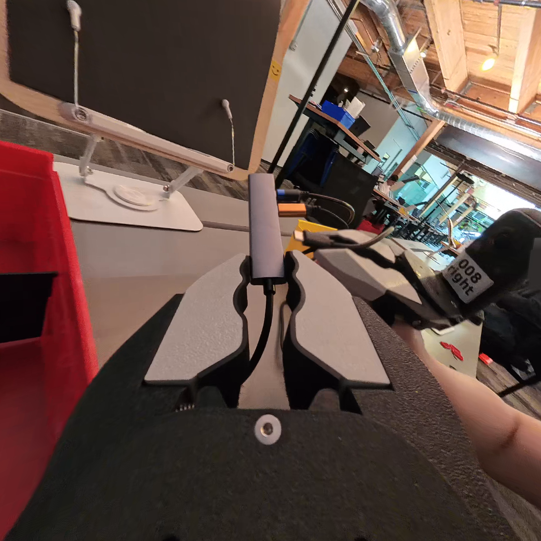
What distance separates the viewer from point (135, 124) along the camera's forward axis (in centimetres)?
27.8

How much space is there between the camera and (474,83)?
4.65 metres

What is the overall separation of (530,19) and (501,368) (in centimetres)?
402.4

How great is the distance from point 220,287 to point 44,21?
1.048 feet

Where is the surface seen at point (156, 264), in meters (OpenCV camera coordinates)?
(-0.164, -0.009, 0.328)

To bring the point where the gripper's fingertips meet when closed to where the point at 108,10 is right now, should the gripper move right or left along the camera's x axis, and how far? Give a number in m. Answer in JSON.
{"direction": "left", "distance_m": 0.165}

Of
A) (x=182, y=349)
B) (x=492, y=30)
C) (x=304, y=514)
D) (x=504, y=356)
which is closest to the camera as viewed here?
(x=304, y=514)

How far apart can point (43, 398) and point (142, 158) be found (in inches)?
108.60

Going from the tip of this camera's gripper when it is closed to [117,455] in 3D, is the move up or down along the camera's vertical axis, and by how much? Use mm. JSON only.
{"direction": "down", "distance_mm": 45}

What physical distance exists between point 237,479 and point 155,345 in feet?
0.15

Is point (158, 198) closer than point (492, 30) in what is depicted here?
Yes

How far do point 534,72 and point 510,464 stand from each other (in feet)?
18.75

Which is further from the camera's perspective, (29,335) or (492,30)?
(492,30)

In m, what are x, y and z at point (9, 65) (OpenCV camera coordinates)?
(-0.235, -0.185, 0.204)

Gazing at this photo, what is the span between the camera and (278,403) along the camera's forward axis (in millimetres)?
260

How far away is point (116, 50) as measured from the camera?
24.5 cm

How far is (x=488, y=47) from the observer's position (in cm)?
373.2

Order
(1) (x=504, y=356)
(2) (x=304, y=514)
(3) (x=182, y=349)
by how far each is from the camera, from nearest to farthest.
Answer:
(2) (x=304, y=514) < (3) (x=182, y=349) < (1) (x=504, y=356)

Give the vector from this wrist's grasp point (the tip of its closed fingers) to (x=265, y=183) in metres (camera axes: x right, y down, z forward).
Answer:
(-0.003, -0.054, 0.020)

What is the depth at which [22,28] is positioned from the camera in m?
0.20

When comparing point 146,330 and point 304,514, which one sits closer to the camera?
point 304,514

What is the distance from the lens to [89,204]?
34.5cm

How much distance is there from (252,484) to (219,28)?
18.01 inches

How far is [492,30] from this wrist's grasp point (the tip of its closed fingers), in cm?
588.4

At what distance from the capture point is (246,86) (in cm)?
35.8

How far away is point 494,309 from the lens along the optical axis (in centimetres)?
169.7

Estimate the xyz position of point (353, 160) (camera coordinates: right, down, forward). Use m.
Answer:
(1.190, -1.587, 3.266)
